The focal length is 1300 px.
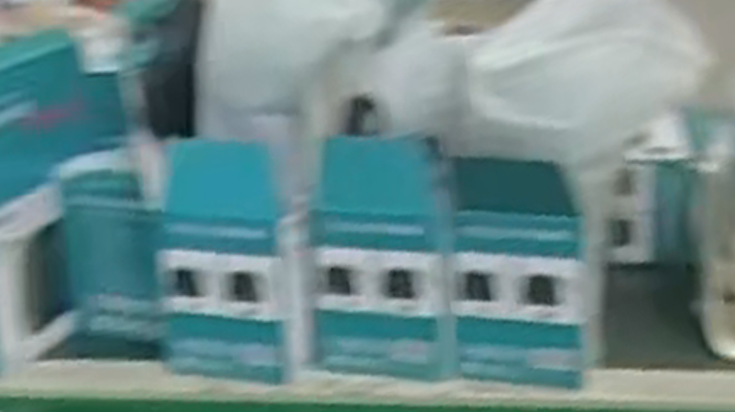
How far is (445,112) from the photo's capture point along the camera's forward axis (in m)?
0.778

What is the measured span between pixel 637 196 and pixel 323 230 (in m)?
0.281

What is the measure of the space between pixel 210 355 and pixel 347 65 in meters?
0.217

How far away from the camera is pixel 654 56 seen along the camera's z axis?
2.652 feet

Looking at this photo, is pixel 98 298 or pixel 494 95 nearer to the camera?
pixel 494 95

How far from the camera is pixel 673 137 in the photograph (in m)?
1.060

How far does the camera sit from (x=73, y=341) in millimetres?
906

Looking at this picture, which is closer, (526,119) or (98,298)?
(526,119)

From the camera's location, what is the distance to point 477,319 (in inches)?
32.67

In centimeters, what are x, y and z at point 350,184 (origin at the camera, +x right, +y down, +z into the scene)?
(-1.0, -1.3, 80.5)

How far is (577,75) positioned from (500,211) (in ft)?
0.309

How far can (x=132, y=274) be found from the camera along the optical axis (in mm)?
886

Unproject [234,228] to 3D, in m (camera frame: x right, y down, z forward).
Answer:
(-0.083, 0.014, 0.810)

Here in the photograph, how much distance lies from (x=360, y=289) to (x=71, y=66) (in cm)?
26.5

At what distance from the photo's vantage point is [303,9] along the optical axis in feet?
2.610

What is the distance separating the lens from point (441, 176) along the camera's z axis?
2.591 feet

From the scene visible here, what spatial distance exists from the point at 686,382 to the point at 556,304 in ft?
0.472

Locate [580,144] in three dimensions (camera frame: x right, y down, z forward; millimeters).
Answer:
(123, -36, 753)

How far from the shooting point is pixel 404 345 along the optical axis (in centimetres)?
83.9

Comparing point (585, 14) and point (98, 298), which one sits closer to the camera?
point (585, 14)
